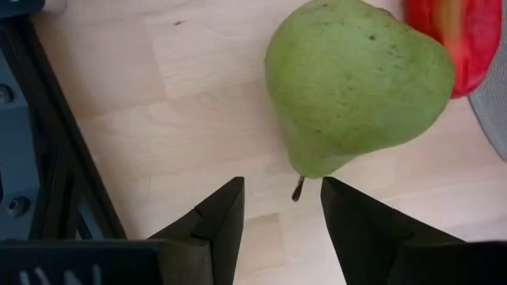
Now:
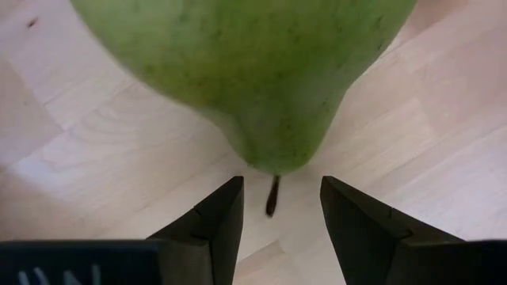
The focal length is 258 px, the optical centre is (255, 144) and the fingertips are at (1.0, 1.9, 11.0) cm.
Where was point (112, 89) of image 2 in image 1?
[214, 84]
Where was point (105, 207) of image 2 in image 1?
[175, 158]
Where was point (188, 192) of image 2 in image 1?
[235, 166]
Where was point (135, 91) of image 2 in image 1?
[230, 91]
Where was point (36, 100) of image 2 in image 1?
[160, 72]
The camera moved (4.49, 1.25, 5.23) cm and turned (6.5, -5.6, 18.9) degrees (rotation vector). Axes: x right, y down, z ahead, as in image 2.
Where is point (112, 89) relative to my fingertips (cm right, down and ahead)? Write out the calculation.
Same point in image 1: (214, 84)
Lens distortion: small
With the camera's turn undone = (214, 84) rotated by (-6.5, 5.6, -18.9) degrees = (228, 126)
Disparity in x = 228 - 112 = 116 px
Pixels from centre = 228 - 255 = -27 px
Depth = (focal length × move right - pixels from centre × move ahead) / disparity = (258 × 4.49 - (-27) × 5.23) / 116 = (1158.42 - (-141.21)) / 116 = 1299.63 / 116 = 11.2 cm
Right of the camera = (x - centre x) × depth / focal length = (112 - 255) × 11.2 / 258 = -6.2 cm
Down from the camera = (y - centre y) × depth / focal length = (89 - 144) × 11.2 / 258 = -2.4 cm
From the fingertips = (right, down, depth) - fingertips = (-6.2, -2.4, 11.2) - (1.0, 1.9, 11.0) = (-7.2, -4.3, 0.2) cm
Between the fingers? no
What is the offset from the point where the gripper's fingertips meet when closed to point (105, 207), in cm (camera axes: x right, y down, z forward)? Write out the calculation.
Same point in image 1: (175, 158)
Lens distortion: small
With the camera's turn undone = (175, 158) rotated by (-6.5, 5.6, -18.9) degrees = (214, 208)
Disparity in x = 214 - 105 = 109 px
Pixels from centre = 214 - 255 = -41 px
Depth = (focal length × move right - pixels from centre × move ahead) / disparity = (258 × 4.49 - (-41) × 5.23) / 109 = (1158.42 - (-214.43)) / 109 = 1372.85 / 109 = 12.6 cm
Right of the camera = (x - centre x) × depth / focal length = (105 - 255) × 12.6 / 258 = -7.3 cm
Down from the camera = (y - centre y) × depth / focal length = (207 - 144) × 12.6 / 258 = 3.1 cm
From the fingertips = (right, down, depth) - fingertips = (-7.3, 3.1, 12.6) - (1.0, 1.9, 11.0) = (-8.3, 1.2, 1.6) cm
Between the fingers? no
